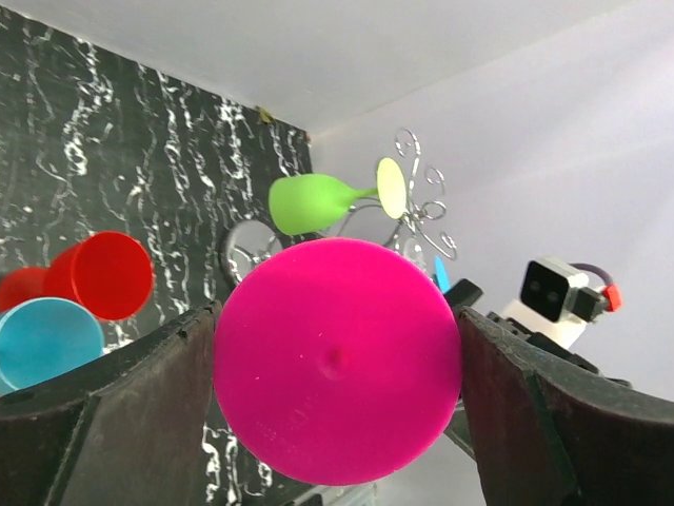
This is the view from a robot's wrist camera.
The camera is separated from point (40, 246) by 536 millimetres.
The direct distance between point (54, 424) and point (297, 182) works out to 567 millimetres.
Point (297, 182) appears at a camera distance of 615 millimetres.
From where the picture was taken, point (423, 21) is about 743 millimetres away.
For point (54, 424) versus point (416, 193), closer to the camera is point (54, 424).
